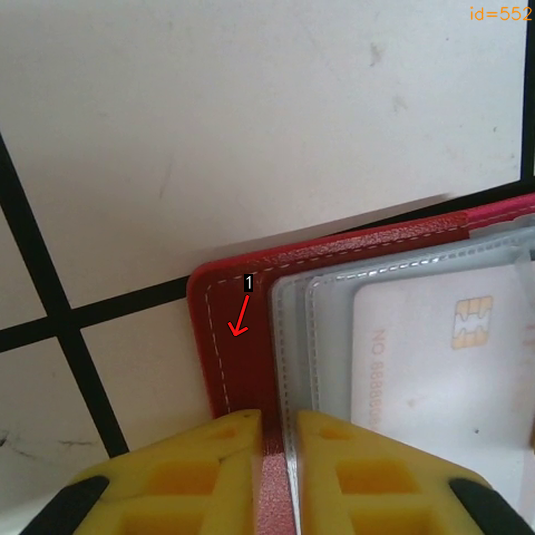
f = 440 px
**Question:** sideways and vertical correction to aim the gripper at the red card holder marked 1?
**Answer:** It needs 0.8 cm to the left and 2.4 cm up.

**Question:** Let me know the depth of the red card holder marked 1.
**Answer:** Estimated at 8.4 cm.

